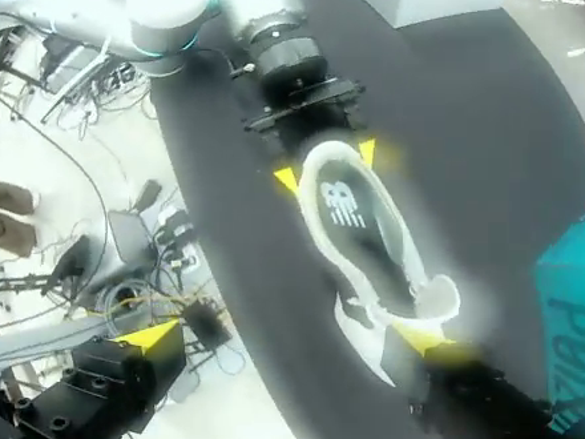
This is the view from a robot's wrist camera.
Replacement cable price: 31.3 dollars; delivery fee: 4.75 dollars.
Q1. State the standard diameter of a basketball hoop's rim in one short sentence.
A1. A standard basketball rim is 18 inches (about 46 cm) in diameter.

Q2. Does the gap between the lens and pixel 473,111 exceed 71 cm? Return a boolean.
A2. False

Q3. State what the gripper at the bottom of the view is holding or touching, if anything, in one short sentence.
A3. Its right finger appears to be touching a white shoe.

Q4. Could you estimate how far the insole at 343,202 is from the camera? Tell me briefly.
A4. 28.8 cm from the camera.

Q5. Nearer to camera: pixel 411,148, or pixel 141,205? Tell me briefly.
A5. Pixel 411,148 is the nearer one.

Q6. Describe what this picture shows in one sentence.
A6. Robot grippers with yellow tips are positioned around a white shoe on a dark grey surface, with cables on the floor to the left and a teal object at the right edge.

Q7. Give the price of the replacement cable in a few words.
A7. 31.3 dollars

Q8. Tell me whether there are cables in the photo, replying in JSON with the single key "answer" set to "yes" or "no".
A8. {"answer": "yes"}

